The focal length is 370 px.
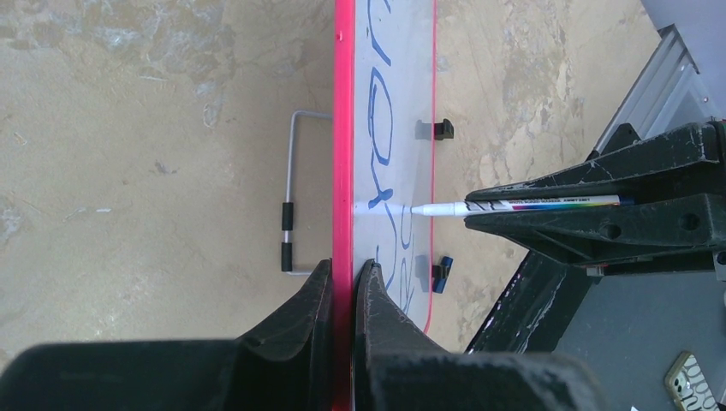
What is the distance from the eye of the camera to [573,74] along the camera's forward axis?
1.629 feet

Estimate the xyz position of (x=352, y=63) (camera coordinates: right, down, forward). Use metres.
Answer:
(-0.005, -0.047, 0.120)

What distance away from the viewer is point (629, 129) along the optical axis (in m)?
0.536

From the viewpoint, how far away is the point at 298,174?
13.74 inches

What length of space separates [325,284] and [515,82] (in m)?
0.435

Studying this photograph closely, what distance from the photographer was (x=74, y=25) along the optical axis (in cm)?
27.9

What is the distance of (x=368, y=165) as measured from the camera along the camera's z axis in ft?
0.460

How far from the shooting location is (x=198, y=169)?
315 millimetres

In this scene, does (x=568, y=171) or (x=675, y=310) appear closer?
(x=568, y=171)

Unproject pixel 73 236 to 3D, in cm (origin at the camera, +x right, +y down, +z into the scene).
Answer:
(-22.8, 2.2, 28.0)

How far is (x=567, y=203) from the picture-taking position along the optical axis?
21.2cm

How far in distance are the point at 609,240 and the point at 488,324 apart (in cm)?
28.0

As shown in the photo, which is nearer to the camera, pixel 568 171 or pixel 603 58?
pixel 568 171

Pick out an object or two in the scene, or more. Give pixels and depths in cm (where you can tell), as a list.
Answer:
- marker (514, 205): 22.4 cm
- wire stand (288, 216)

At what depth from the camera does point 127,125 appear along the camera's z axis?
0.293 m

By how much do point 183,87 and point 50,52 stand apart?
91 millimetres

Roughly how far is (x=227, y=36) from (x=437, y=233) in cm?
28.5

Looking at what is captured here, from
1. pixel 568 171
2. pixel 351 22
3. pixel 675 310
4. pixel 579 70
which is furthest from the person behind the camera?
pixel 675 310
